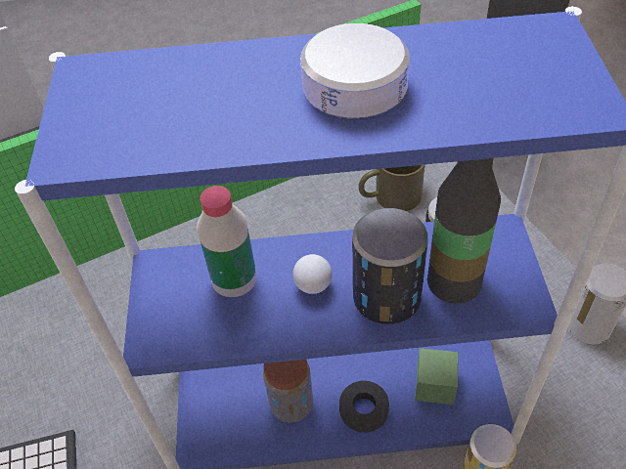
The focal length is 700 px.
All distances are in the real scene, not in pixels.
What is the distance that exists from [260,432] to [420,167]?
20.97 inches

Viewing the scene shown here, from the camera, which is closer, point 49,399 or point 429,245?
point 429,245

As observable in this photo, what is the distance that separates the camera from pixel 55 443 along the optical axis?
973mm

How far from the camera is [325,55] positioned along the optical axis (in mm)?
545

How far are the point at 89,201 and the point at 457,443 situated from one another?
726mm

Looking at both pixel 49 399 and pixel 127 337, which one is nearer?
pixel 127 337

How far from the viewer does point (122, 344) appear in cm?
108.9

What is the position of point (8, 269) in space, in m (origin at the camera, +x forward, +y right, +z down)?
(1.240, -0.533, 0.061)

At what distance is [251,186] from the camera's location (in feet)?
4.556

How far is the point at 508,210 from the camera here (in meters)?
1.223

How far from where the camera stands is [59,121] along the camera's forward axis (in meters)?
0.564

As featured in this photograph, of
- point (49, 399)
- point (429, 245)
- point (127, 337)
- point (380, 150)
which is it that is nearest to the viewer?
point (380, 150)

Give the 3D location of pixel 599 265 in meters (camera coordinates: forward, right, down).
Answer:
(0.988, 0.404, 0.043)

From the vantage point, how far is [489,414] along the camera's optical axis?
96.6 centimetres

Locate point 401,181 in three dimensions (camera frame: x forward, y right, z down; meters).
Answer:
(1.173, 0.148, -0.089)

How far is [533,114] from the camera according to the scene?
0.542m

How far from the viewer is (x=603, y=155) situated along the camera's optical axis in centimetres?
257.1

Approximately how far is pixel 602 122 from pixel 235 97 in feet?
0.942

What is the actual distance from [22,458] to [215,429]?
0.263m

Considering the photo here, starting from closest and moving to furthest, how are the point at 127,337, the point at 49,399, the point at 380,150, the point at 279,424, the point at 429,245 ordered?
1. the point at 380,150
2. the point at 127,337
3. the point at 429,245
4. the point at 279,424
5. the point at 49,399

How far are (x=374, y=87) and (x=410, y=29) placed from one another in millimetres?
128

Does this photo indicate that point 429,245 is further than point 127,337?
Yes

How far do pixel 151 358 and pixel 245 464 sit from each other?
0.286 m
